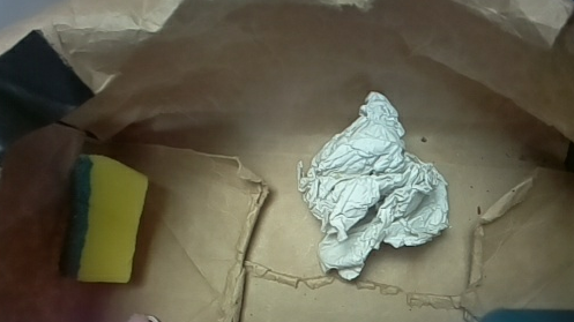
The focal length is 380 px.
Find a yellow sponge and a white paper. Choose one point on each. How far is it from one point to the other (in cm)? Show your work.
Yellow sponge: at (105, 219), depth ≈ 16.2 cm
White paper: at (374, 188), depth ≈ 14.6 cm
Gap in the image plane ≈ 11.3 cm
Depth gap = 16.2 - 14.6 = 1.6 cm
Distance = √(gap in the image plane² + depth gap²) = √(11.3² + 1.6²) = 11.4 cm
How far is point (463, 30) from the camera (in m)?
0.120
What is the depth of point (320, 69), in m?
0.169
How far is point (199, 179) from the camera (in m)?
0.189
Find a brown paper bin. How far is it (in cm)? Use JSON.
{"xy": [297, 1], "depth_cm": 11.4}
